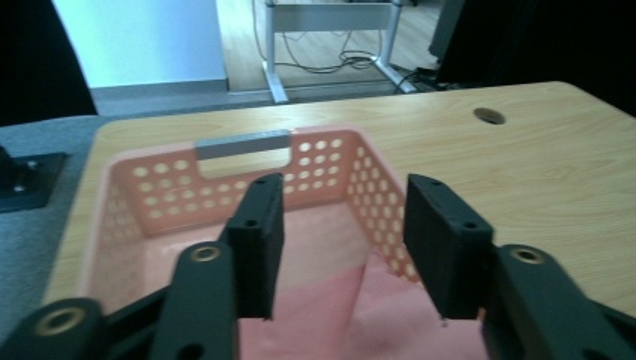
Input: i need the depth for the basket at <315, 155>
[cm]
Output: 29.2
Input: what is distance of pixel <380, 123> to the camera
[cm]
Output: 45.4
Input: Need to know how much deeper pixel <101, 162> is than the cloth at <338, 308>. [cm]
Output: 10.7
Input: Is it the case that pixel <197, 99> is closer to the camera than pixel <161, 339>?
Output: Nope.
